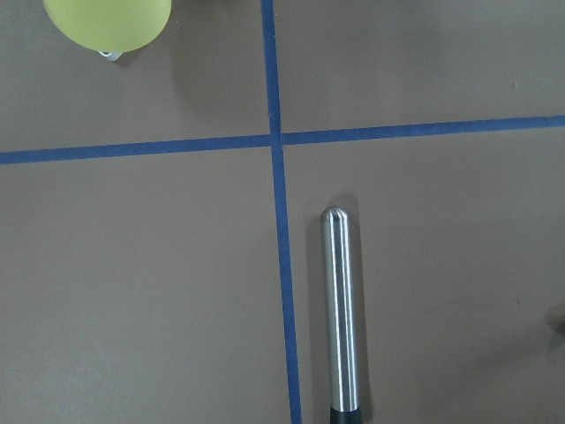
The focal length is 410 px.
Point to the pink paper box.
I don't see any pink paper box in this image.

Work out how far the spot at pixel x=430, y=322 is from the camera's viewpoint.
14.5 inches.

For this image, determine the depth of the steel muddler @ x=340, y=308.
13.8 inches.

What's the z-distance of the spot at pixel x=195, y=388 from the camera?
14.3 inches.

